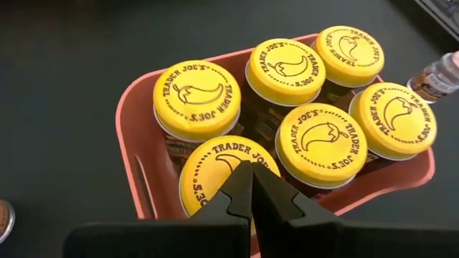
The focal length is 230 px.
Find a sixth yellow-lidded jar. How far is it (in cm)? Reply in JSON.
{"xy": [320, 142], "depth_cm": 12.8}
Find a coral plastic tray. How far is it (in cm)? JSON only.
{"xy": [153, 196], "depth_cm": 15.8}
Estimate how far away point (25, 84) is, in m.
0.235
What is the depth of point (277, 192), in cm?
7.3
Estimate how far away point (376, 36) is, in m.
0.341
